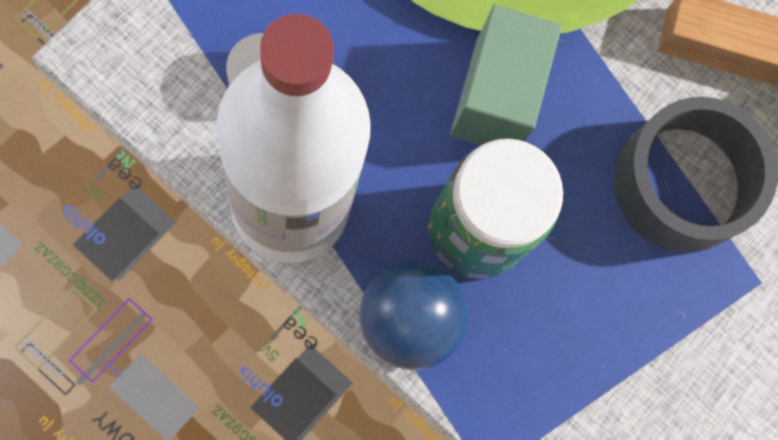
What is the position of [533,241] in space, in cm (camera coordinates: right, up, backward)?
(8.2, -1.2, -70.2)

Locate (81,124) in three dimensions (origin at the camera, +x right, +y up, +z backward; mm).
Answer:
(-353, 110, -1413)

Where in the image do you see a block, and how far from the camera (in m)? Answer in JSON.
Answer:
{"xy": [505, 77], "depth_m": 0.753}

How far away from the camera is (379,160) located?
2.640 feet

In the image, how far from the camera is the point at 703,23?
80.6 centimetres

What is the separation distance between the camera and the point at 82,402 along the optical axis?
4.433ft

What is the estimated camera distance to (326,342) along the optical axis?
1388 mm

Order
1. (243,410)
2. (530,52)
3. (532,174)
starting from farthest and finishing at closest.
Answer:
(243,410), (530,52), (532,174)

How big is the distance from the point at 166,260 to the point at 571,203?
691mm

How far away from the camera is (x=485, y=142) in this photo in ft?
2.634

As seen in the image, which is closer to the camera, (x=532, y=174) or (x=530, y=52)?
(x=532, y=174)

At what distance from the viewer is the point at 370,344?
2.428 feet

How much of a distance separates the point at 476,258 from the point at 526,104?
10.1 centimetres

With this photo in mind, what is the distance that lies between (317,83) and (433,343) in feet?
0.851

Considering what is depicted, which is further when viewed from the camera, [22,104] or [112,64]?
[22,104]

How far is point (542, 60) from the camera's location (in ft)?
2.483

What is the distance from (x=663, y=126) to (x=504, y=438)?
0.228 m

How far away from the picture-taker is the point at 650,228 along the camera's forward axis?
786mm
